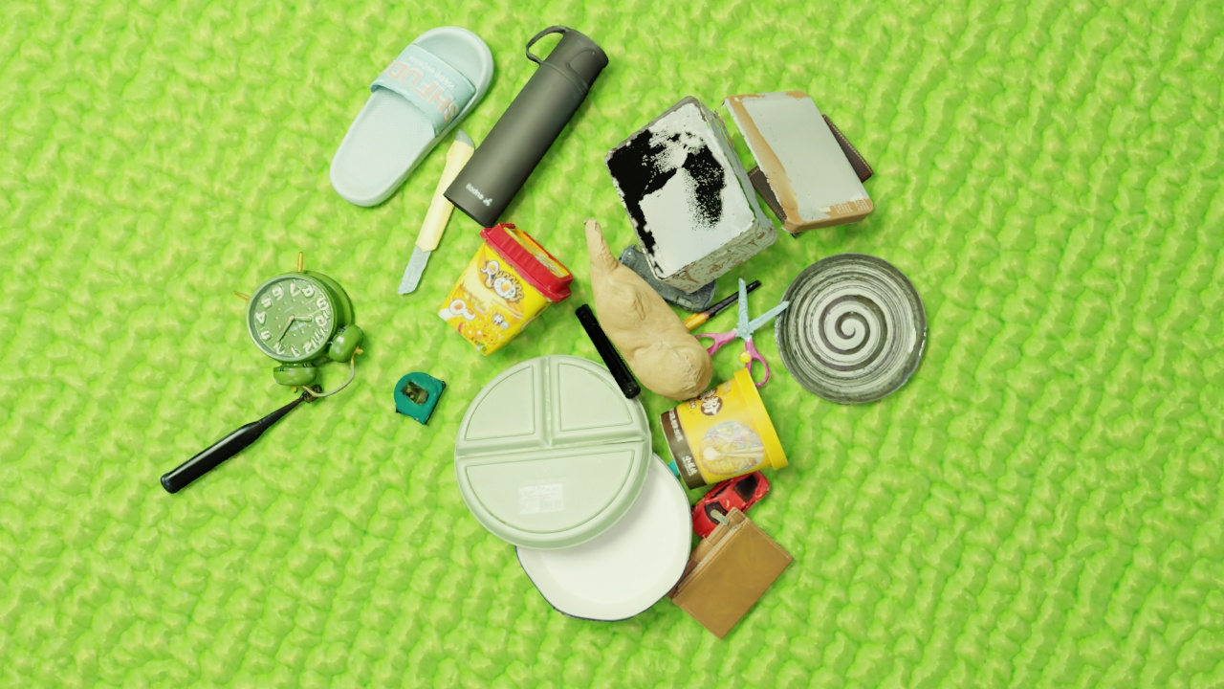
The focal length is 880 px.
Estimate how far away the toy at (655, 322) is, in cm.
97.4
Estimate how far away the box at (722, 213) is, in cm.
97.3
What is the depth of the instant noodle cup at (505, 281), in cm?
99.8
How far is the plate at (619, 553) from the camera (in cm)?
100.2
